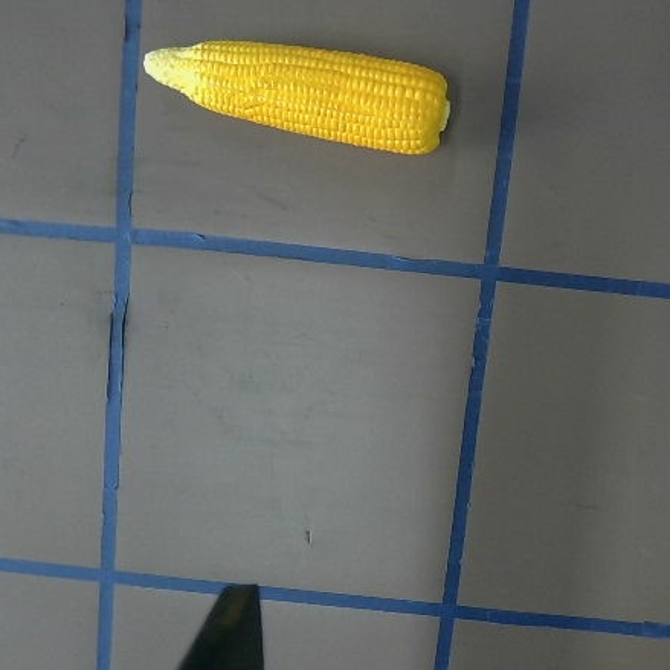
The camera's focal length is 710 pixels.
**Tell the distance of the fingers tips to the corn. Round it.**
32cm.

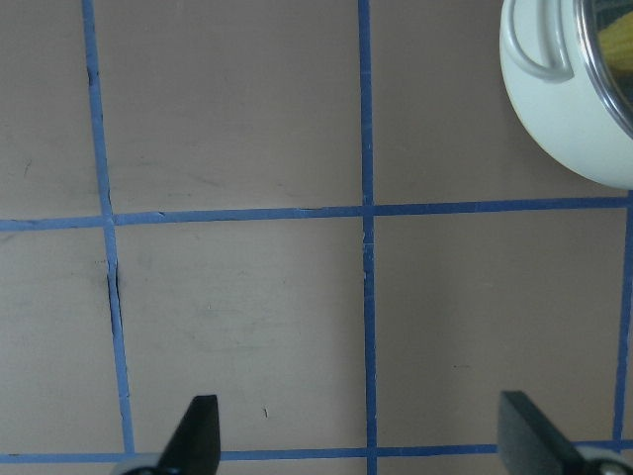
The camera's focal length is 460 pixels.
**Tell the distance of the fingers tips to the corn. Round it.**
32cm.

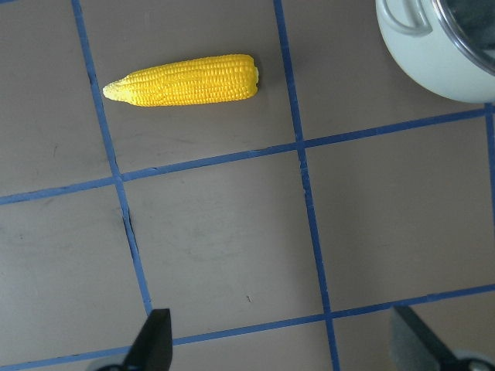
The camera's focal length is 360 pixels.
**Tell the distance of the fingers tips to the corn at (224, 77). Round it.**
30cm.

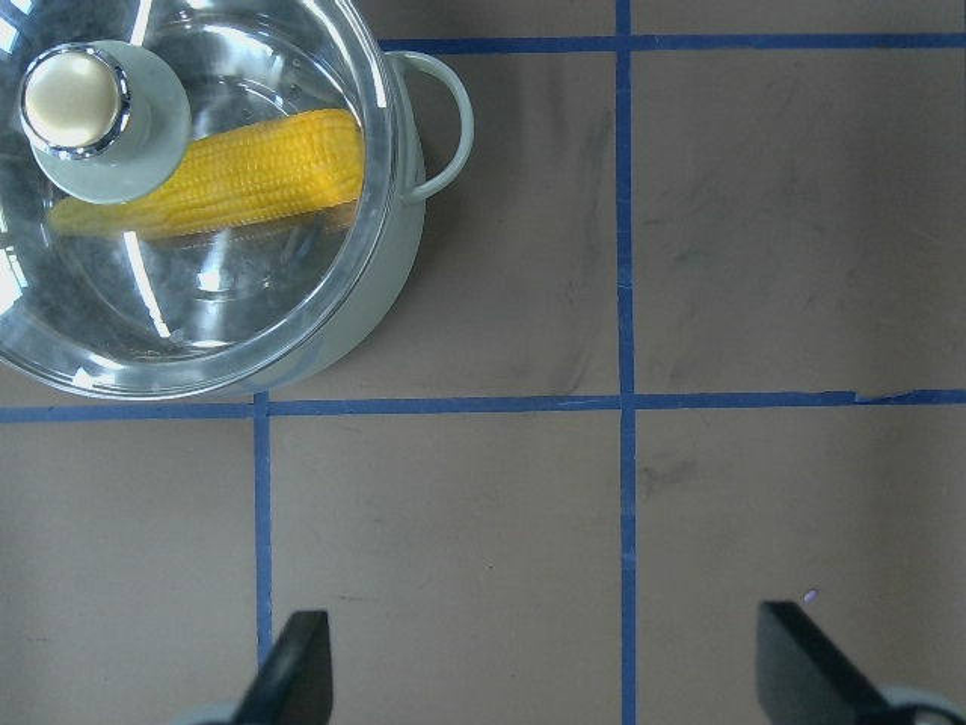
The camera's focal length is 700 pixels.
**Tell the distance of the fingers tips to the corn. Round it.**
29cm.

